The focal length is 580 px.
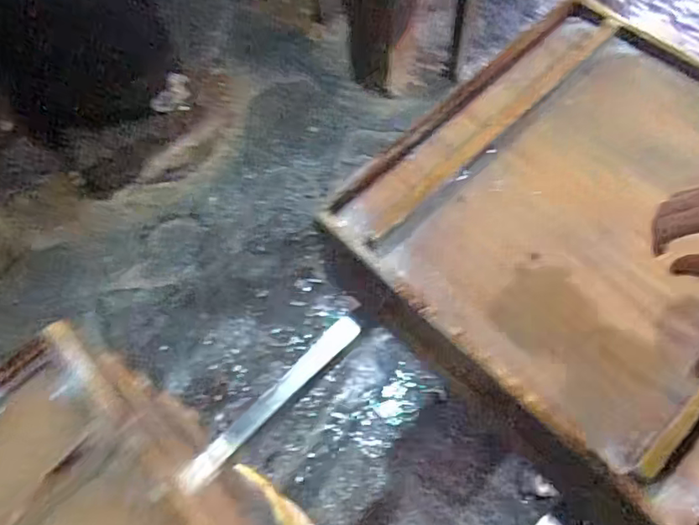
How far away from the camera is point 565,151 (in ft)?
2.485

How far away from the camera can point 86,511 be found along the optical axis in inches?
18.04

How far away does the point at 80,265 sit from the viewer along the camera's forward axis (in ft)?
5.029

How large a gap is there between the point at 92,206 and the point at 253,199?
0.445 m

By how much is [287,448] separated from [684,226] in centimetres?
103.6

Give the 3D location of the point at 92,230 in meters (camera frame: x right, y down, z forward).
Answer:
(-0.705, -0.089, 1.593)

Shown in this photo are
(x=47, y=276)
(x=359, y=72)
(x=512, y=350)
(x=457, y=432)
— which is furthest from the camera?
(x=359, y=72)

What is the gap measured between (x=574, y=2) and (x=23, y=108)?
1433 mm

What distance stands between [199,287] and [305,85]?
70.9 cm

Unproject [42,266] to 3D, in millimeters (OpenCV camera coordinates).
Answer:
(-783, 9, 1484)

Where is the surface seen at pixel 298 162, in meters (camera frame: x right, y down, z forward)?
(-0.147, -0.291, 1.668)

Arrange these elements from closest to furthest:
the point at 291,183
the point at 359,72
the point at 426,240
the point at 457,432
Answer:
1. the point at 426,240
2. the point at 457,432
3. the point at 291,183
4. the point at 359,72

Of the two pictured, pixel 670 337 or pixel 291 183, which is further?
pixel 291 183

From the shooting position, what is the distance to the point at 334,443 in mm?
1328

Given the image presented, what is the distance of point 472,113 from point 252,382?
915 mm

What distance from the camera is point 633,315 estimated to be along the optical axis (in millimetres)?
656

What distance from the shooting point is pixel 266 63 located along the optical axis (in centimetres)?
183.6

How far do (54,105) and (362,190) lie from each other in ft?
4.131

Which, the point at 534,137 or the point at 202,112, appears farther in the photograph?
the point at 202,112

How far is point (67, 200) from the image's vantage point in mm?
1596

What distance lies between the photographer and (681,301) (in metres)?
0.656

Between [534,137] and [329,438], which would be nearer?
[534,137]

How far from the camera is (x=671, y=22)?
1826mm
